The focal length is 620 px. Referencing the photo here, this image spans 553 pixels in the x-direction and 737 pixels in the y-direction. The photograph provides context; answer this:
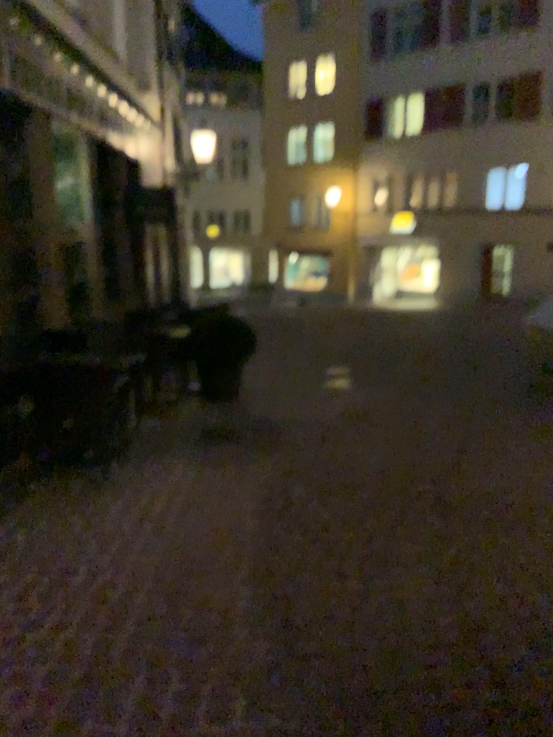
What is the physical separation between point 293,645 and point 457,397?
114 inches

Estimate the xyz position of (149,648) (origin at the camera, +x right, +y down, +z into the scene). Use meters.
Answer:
(-0.44, 1.01, 2.20)

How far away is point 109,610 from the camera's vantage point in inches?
96.2

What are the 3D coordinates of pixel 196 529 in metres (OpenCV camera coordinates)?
(-0.42, 0.89, 3.26)

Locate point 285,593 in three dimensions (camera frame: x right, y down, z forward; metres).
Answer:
(0.04, 0.94, 2.53)

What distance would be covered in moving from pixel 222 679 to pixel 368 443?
2.21 meters

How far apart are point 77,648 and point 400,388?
3365mm

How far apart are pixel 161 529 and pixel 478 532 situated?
1.58 metres

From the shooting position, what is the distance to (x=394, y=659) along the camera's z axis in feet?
6.87

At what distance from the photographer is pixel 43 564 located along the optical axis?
2.81m

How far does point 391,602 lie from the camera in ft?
8.00

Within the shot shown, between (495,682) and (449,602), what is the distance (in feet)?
1.34

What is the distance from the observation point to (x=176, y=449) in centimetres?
422

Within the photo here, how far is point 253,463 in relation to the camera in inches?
156

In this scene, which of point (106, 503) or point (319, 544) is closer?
point (319, 544)

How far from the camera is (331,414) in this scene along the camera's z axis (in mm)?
4602

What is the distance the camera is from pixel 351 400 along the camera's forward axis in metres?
4.85

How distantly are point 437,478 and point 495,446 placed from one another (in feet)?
1.85

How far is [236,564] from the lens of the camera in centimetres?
282
